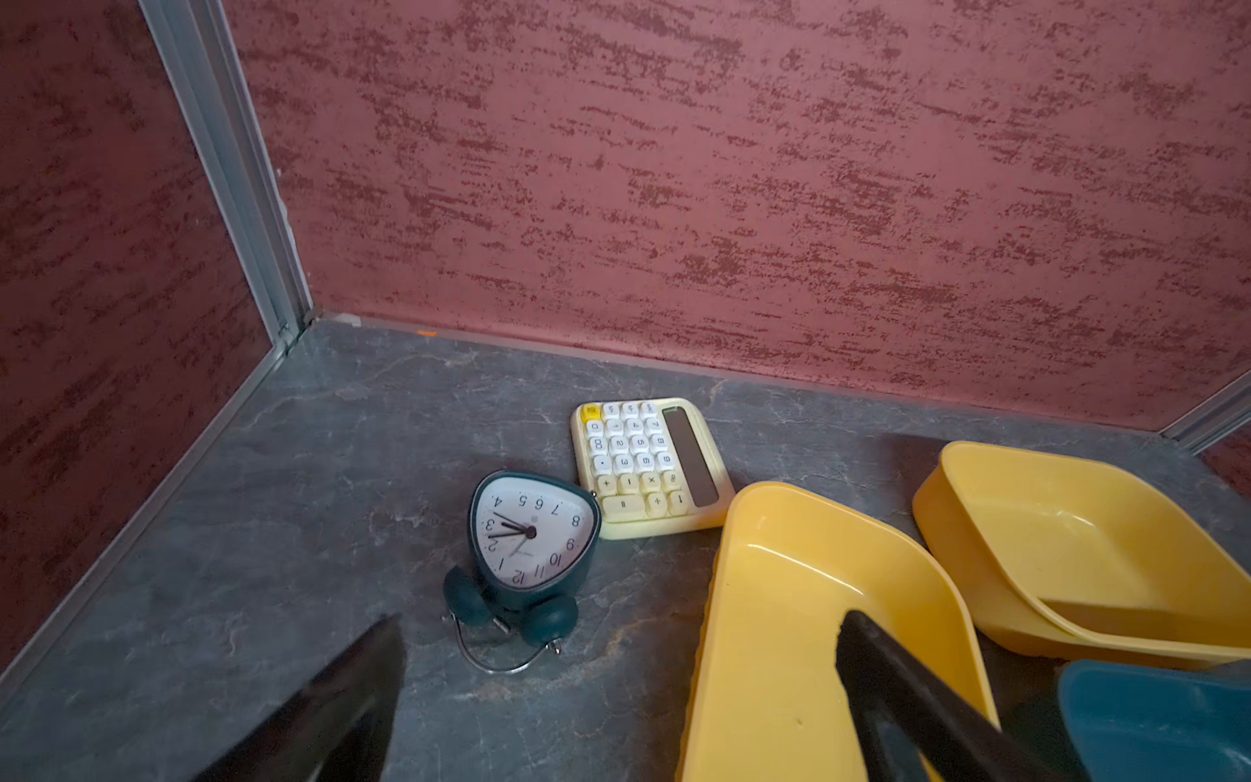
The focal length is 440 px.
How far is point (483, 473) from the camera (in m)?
0.359
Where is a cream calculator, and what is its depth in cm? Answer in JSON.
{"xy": [645, 449], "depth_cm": 37.8}
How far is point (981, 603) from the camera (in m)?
0.332
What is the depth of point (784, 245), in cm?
44.4
